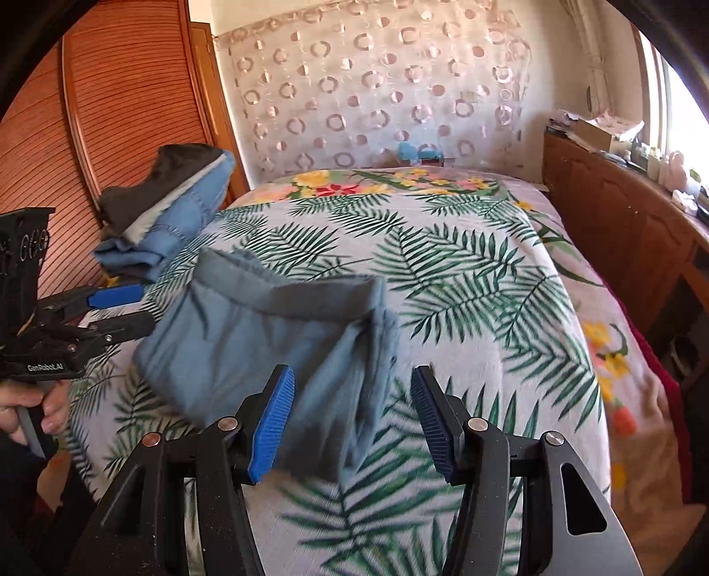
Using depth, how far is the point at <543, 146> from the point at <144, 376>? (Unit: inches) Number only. 90.5
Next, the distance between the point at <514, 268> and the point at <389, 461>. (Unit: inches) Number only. 8.8
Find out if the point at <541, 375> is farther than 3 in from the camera Yes.
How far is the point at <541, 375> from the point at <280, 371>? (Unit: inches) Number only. 6.9
